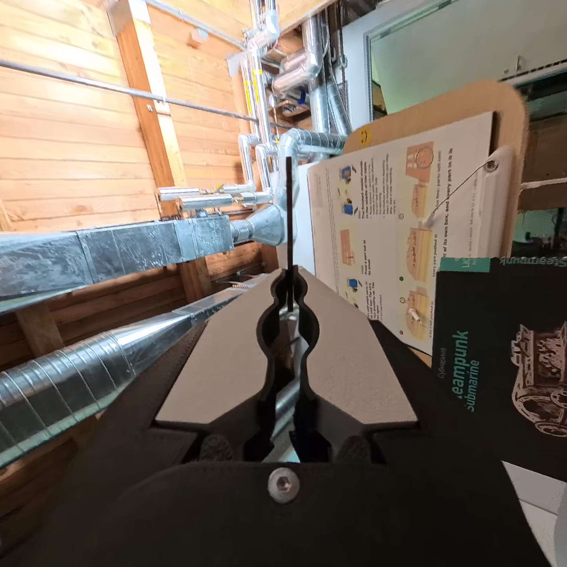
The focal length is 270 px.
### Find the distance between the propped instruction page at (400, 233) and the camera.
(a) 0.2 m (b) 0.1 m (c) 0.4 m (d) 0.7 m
c

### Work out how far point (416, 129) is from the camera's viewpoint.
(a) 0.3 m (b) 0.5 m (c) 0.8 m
a

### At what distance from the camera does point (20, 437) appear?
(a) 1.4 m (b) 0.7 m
a

